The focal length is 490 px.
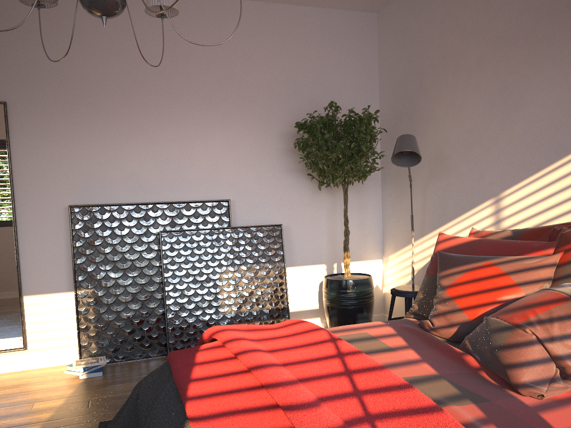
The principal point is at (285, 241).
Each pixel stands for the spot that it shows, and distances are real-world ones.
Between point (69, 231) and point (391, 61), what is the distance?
10.1ft

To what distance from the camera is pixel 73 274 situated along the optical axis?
374cm

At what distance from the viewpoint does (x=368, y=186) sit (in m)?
4.66

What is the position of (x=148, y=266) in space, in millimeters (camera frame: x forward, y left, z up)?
(3932, 1095, -199)

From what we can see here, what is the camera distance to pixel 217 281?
401cm

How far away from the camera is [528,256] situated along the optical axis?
246cm

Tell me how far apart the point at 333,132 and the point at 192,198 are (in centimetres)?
129

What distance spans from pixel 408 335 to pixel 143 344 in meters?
2.35

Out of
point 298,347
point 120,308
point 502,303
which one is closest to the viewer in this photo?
point 298,347

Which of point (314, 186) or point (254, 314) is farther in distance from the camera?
point (314, 186)

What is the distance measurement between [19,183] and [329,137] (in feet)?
7.91

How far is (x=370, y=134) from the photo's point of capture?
3953mm

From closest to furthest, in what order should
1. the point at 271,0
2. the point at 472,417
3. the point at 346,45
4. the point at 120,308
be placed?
the point at 472,417, the point at 120,308, the point at 271,0, the point at 346,45

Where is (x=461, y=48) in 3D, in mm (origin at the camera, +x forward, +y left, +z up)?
(3531, -1262, 1377)

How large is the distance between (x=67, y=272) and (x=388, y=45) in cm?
335

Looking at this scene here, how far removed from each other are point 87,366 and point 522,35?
3616mm

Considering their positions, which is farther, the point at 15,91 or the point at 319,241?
the point at 319,241

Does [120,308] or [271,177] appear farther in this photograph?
[271,177]

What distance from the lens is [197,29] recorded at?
4052mm

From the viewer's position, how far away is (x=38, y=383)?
3.47 metres

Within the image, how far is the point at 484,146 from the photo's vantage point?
3377 mm

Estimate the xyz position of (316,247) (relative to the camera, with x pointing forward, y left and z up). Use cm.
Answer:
(452, -28, -6)

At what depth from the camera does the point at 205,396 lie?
5.87ft
